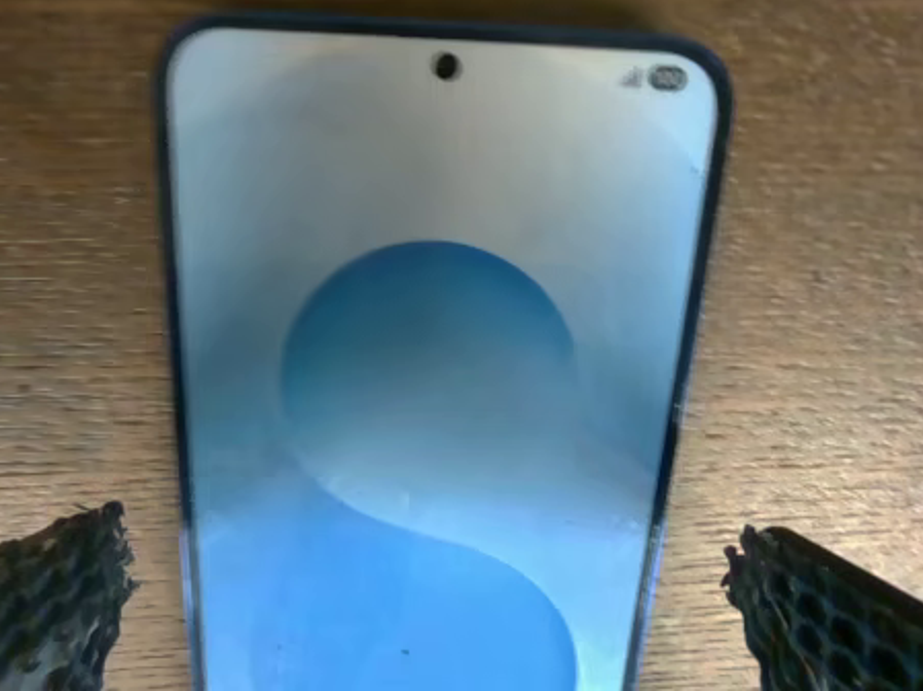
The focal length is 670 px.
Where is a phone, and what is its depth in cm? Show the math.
Position in the image: (438, 179)
Edge pixels: (173, 352), (689, 352)
Size in the image = 689 − 173 = 516 px
True size ≈ 7.9 cm
Distance from the camera = focal length × true size ÷ size in the image = 670 × 7.9 ÷ 516 = 10.3 cm
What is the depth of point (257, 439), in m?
0.103
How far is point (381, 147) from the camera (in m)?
0.093
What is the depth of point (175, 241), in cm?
9.6
